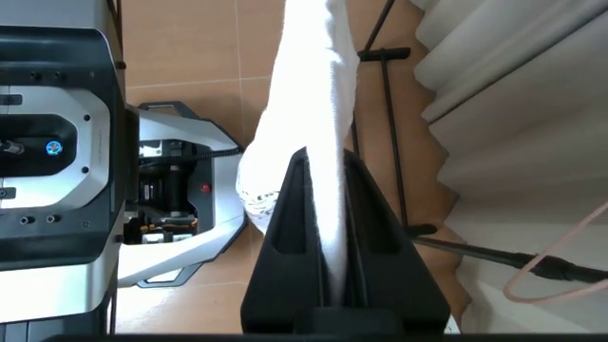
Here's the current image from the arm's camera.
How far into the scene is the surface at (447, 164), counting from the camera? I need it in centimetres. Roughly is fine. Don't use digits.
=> one hundred twenty-two centimetres
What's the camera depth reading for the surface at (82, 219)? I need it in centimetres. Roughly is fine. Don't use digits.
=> thirty-six centimetres
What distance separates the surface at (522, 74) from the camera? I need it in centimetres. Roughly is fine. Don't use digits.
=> seventy-six centimetres
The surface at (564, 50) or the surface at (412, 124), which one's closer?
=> the surface at (564, 50)
